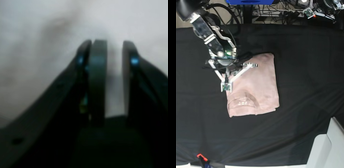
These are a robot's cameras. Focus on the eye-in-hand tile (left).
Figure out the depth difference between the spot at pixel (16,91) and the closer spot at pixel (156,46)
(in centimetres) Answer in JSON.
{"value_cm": 3}
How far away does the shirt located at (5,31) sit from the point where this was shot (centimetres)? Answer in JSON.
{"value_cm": 18}
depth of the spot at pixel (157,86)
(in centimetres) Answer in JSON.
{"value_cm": 8}
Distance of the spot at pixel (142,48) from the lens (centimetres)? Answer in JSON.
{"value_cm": 16}
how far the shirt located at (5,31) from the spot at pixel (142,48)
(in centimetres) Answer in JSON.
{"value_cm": 12}
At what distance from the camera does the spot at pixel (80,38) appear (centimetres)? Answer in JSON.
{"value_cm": 16}
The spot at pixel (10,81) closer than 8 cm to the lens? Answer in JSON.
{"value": false}
